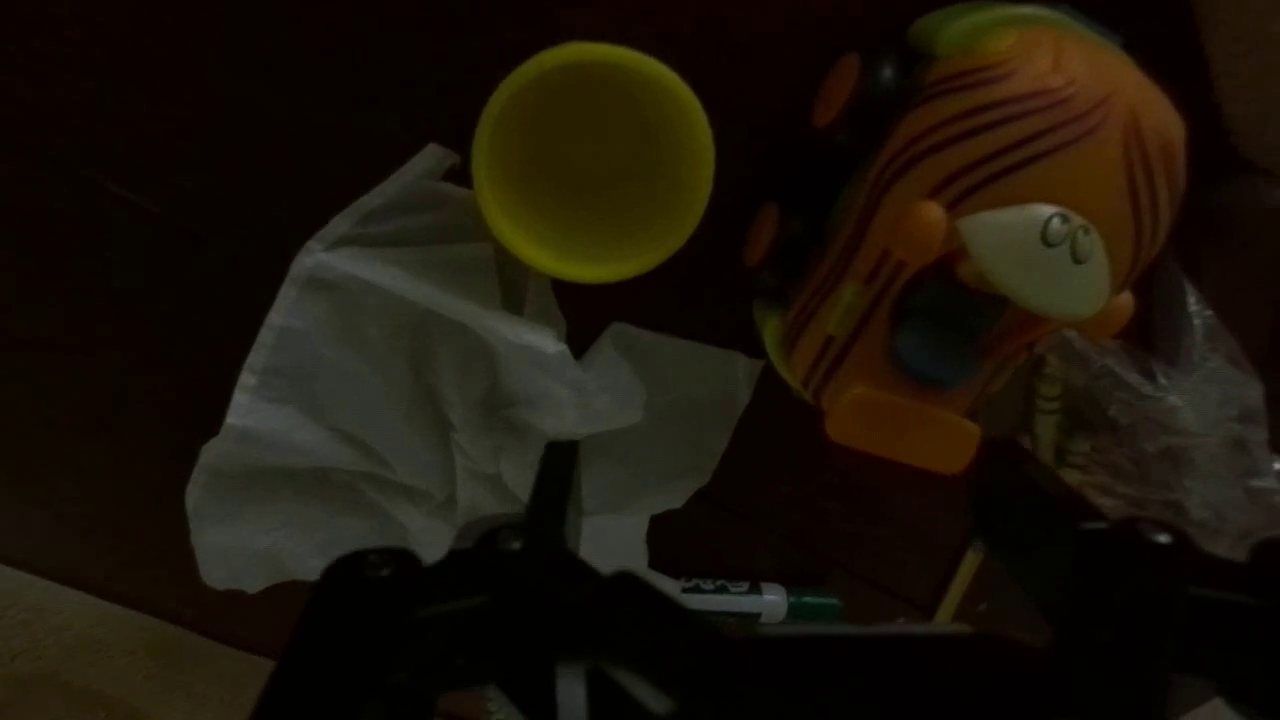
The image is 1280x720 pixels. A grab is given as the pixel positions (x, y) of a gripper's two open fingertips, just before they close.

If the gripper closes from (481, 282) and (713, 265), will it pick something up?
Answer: No

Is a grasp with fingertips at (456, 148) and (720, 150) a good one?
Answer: Yes

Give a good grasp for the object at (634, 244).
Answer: [[443, 165], [737, 128]]

